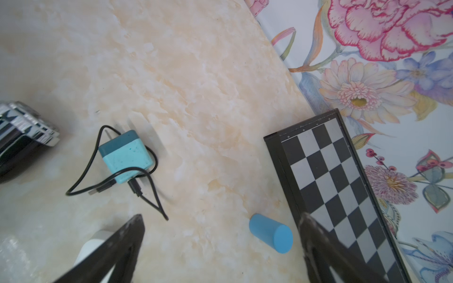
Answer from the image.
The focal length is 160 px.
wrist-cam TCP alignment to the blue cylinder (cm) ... right 6, down 10
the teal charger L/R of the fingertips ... left
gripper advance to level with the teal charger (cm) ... 8
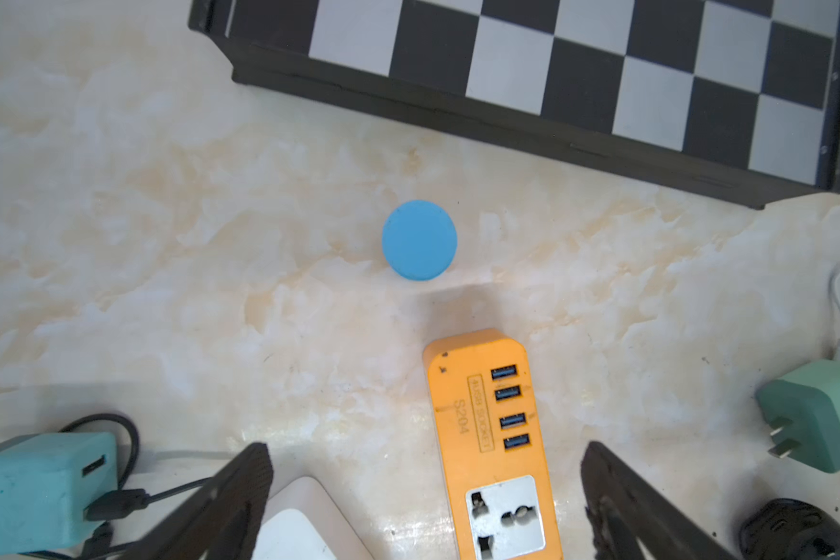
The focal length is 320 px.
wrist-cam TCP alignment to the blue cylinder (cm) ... left 0, up 4
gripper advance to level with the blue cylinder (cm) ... 6
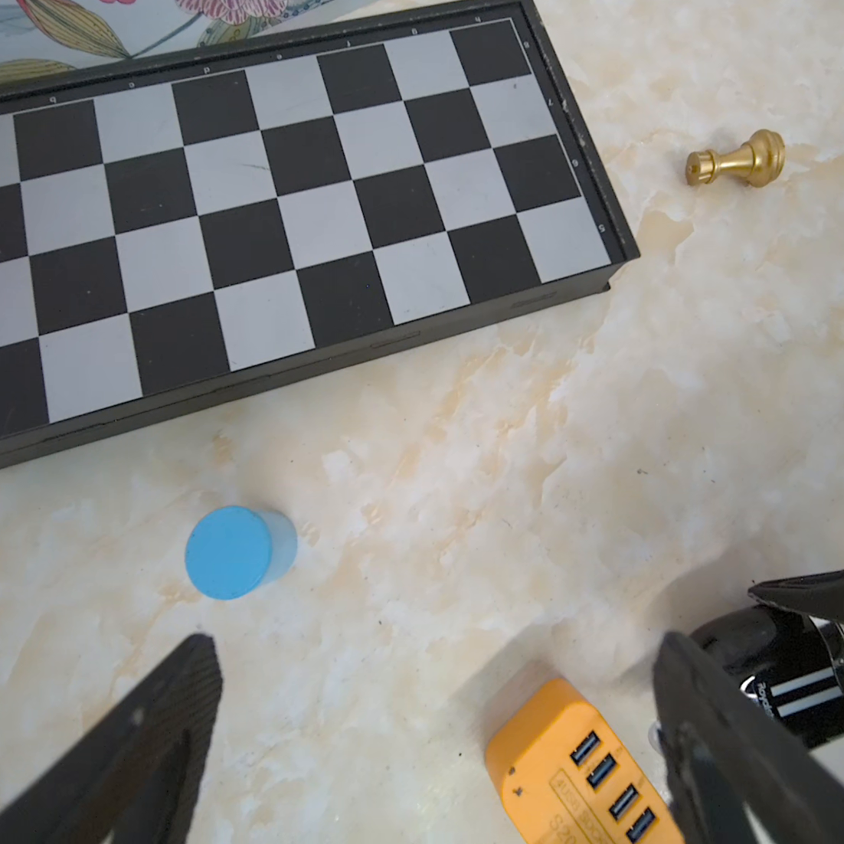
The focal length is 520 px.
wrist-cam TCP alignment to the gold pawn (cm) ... right 17, up 6
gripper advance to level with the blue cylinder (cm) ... 7
